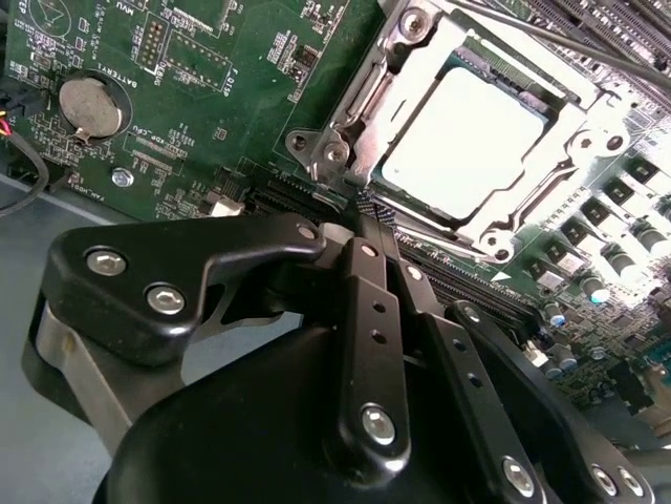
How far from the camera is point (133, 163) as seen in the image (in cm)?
15.4

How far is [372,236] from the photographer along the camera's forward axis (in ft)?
0.429

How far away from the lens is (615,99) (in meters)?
0.129

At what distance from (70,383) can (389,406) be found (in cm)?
5.5

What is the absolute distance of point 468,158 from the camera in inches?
5.49

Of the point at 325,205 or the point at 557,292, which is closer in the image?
the point at 325,205

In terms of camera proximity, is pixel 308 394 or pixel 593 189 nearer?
pixel 308 394

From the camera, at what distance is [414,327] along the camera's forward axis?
101 mm

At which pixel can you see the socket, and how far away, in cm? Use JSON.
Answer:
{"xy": [467, 142], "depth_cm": 13.6}

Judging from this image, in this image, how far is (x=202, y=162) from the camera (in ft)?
0.502

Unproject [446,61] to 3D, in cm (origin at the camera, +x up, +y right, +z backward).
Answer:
(5.7, 3.4, -12.5)

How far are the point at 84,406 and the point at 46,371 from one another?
1.6 cm

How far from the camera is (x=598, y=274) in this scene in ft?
0.574

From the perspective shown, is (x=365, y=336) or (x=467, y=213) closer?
(x=365, y=336)

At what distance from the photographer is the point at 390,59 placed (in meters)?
0.126

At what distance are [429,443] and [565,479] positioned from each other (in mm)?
31

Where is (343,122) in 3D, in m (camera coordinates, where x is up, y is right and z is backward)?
(0.042, 0.003, -0.136)

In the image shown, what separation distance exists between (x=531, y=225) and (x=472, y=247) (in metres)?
0.024

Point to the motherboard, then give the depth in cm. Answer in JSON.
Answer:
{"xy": [210, 95], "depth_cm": 13.9}
